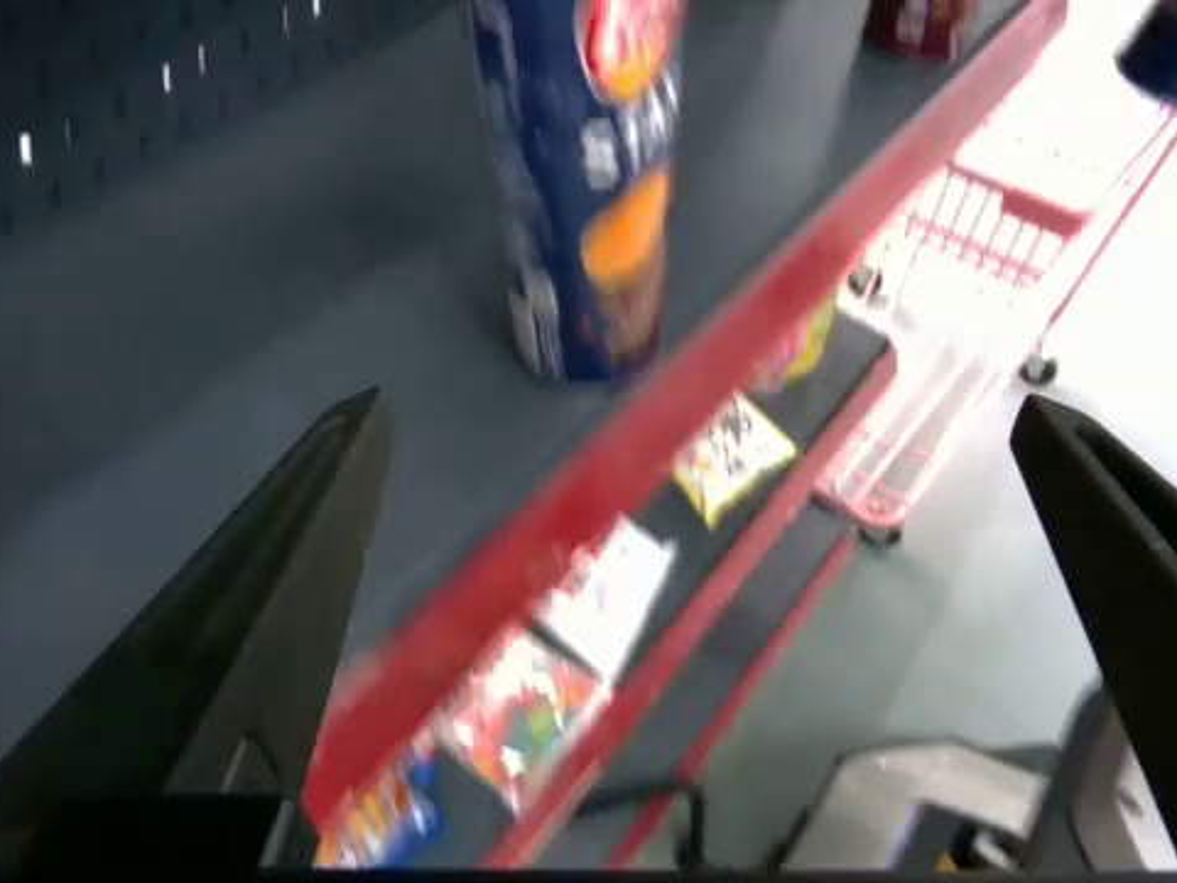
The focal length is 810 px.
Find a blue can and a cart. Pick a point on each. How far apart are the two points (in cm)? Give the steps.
Blue can: pixel (577, 60), depth ~ 22.9 cm
Cart: pixel (979, 258), depth ~ 84.7 cm
Gap across the image ~ 37.8 cm
Depth gap = 84.7 - 22.9 = 61.8 cm
Total distance = sqrt(gap across the image**2 + depth gap**2) = sqrt(37.8**2 + 61.8**2) = 72.4 cm
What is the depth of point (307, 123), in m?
0.447
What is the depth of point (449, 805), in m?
0.626
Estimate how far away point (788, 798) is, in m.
1.100
